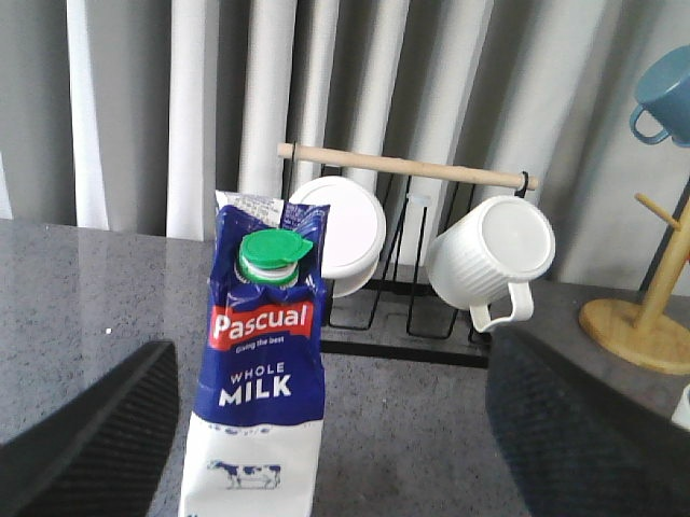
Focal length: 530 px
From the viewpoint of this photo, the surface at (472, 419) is 45 cm away.
